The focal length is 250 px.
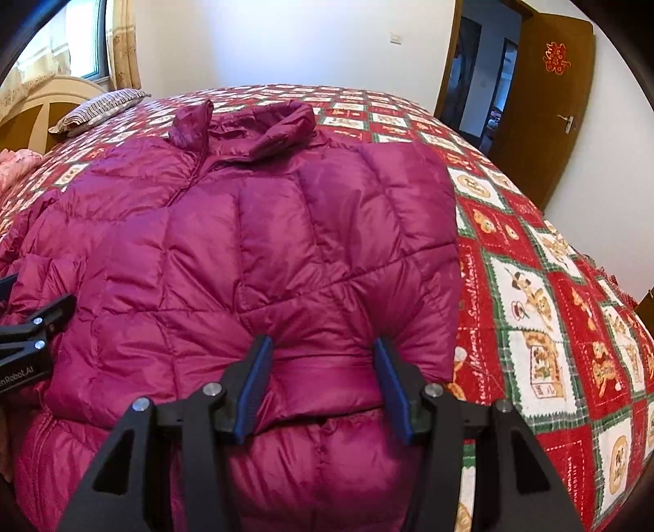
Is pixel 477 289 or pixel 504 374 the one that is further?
pixel 477 289

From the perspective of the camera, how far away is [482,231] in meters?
0.198

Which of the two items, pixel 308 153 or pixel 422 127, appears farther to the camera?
pixel 422 127

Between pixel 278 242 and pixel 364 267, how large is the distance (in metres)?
0.048

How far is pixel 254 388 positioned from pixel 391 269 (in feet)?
0.269

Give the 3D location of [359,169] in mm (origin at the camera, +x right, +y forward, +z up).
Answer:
(27, 154, 73)

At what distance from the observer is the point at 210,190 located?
180 mm

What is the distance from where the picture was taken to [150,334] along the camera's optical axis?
0.101 meters

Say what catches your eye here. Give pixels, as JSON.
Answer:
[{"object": "brown door", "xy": [551, 102]}]

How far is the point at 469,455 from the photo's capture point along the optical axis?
0.080 meters

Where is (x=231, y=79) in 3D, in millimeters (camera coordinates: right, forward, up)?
(-720, 1474, 1638)

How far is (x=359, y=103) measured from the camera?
1.912 feet

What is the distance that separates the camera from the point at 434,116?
5.488 feet

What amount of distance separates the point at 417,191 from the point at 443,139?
1.394 ft

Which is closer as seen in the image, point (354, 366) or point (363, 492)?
point (363, 492)

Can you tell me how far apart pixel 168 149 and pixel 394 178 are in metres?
0.266

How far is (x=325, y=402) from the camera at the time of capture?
9.0 centimetres

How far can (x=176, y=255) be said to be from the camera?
126 mm
